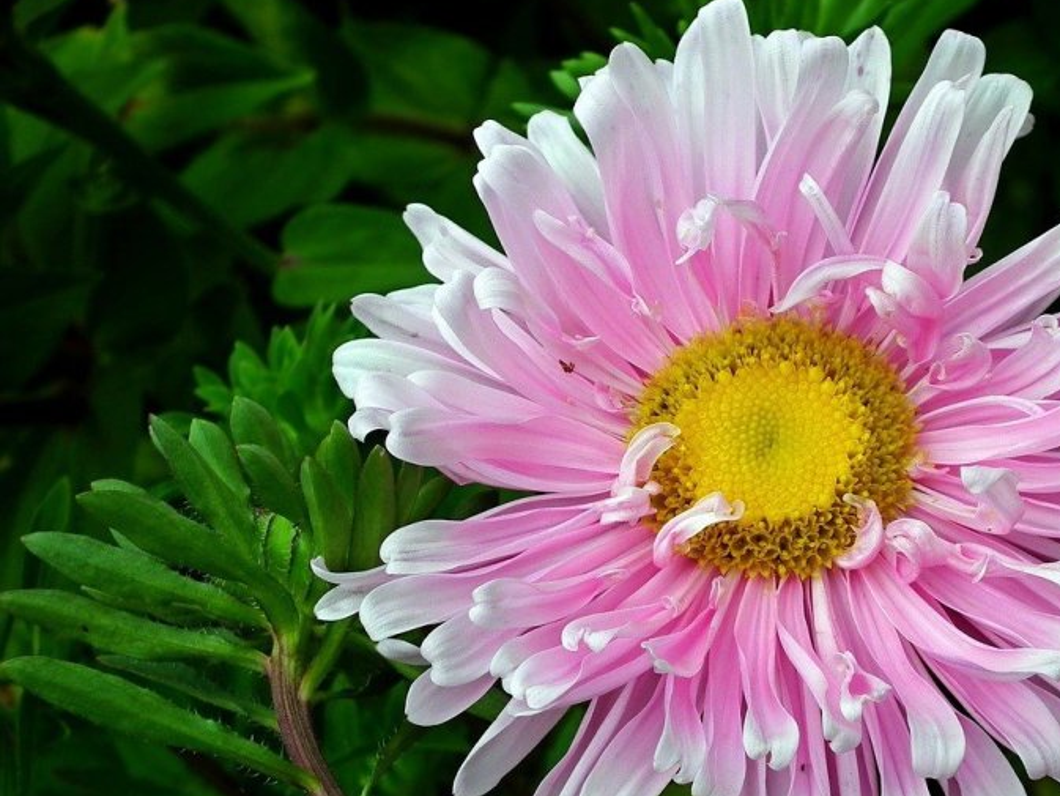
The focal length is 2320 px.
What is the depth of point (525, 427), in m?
0.194
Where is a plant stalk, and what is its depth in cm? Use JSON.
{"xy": [328, 784], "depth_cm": 17.5}
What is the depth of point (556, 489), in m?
0.197
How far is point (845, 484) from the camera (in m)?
0.206
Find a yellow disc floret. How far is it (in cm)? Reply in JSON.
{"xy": [778, 442], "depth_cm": 20.7}
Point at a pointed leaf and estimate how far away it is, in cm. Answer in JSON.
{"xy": [134, 577], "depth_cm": 18.2}
